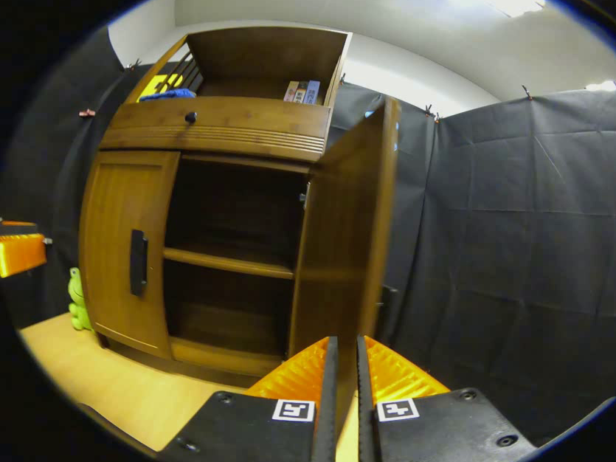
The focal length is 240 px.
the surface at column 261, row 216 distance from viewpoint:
77 cm.
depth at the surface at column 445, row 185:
94 cm.
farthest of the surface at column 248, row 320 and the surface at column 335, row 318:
The surface at column 248, row 320.
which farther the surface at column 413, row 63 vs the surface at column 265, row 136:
The surface at column 413, row 63.
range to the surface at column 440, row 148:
101 cm.
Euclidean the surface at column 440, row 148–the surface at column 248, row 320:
124 cm.
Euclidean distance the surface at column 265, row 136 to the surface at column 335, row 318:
38 cm.
